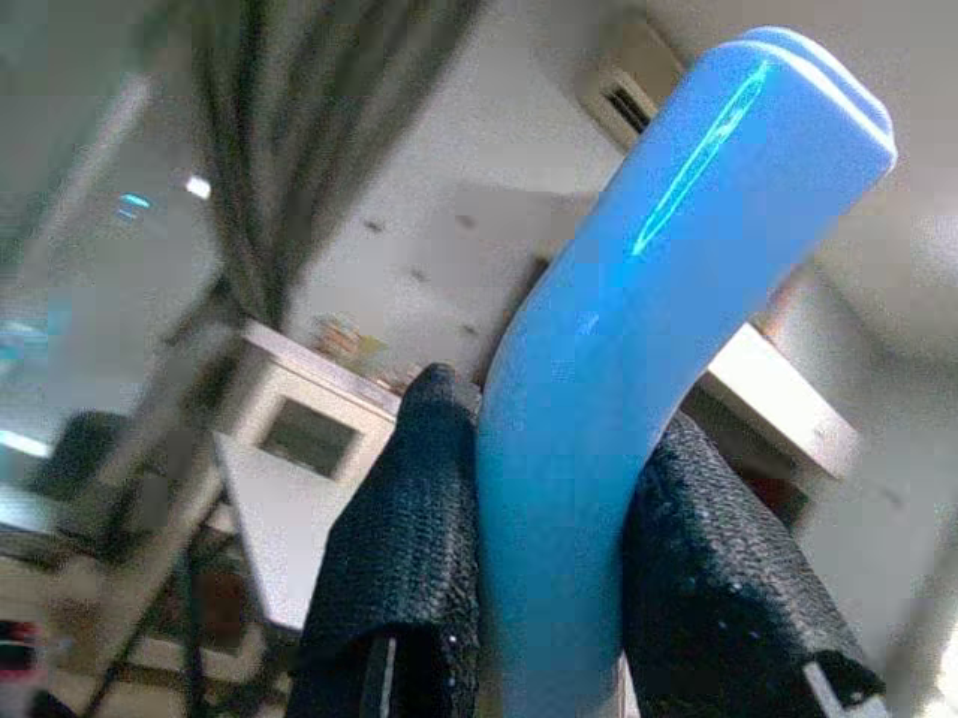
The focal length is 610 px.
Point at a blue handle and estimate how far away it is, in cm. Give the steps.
Position in the image: (770, 141)
Endpoints: (493, 636), (810, 42)
Span in the image = sqrt((810 - 493)**2 + (636 - 42)**2) = 673 px
Real span ~ 7.6 cm
Depth = focal length * real span / span in the image = 610 * 7.6 / 673 = 6.9 cm
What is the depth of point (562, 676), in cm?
7.3
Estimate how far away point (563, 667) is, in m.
0.072
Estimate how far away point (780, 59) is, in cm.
6.3
